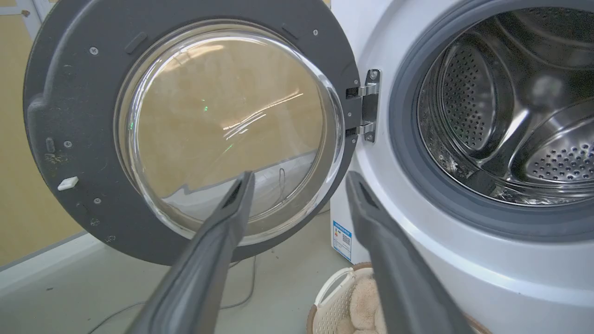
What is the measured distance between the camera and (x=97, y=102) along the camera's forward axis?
0.768 ft

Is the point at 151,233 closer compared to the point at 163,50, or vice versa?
the point at 163,50

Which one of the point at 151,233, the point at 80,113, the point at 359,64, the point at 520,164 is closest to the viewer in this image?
the point at 80,113

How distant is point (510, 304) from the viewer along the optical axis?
0.326 m

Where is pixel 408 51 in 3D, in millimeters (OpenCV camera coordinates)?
(177, -182, 354)

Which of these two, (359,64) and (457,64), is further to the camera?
(457,64)

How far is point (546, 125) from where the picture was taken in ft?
1.626

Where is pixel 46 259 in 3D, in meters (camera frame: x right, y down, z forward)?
(-0.835, 0.310, 0.703)

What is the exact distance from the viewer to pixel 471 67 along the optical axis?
58.6 centimetres

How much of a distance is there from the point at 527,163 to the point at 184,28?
2.580 feet

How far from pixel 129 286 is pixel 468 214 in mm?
859

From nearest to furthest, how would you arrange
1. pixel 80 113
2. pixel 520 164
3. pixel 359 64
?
pixel 80 113 < pixel 359 64 < pixel 520 164

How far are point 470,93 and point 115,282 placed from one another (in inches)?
45.46

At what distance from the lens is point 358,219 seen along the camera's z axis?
0.279ft

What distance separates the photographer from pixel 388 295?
6.4 cm

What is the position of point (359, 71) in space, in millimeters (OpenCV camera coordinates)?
(118, -176, 419)

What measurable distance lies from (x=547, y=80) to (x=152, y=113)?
30.39 inches

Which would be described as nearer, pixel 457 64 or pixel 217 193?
pixel 217 193

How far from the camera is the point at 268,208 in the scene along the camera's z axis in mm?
369

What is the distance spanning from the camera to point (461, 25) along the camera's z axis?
0.285 m

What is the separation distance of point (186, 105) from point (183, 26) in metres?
0.087

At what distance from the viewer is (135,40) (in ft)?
0.755

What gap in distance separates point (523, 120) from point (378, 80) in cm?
42.7
